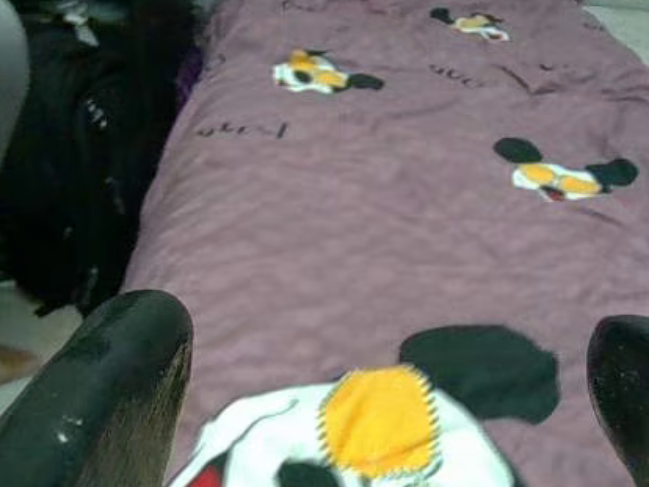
How far does the camera sit from the point at <355, 451>? Roughly is fine. Write numbers in words.
Thirty-four centimetres.
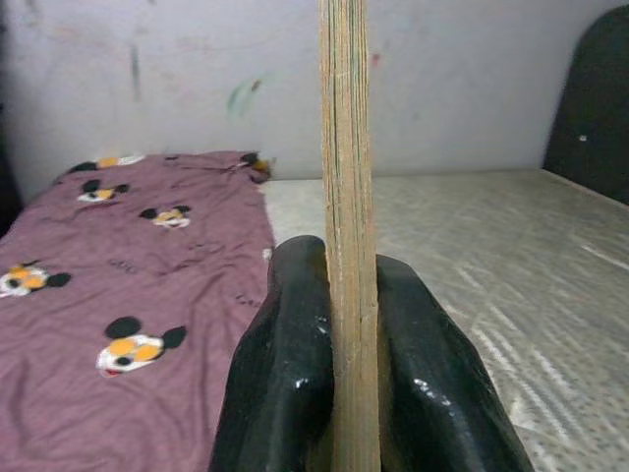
How far does the camera sit from the point at <273, 206>? Roughly is fine. Write numbers in words.
One hundred fifteen centimetres.
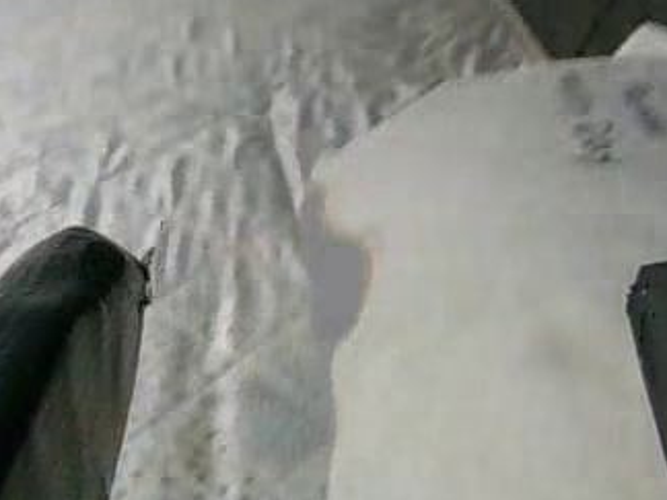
How far does the camera sit from the point at <359, 482>? Roughly is fine. Write numbers in words.
Forty-one centimetres.
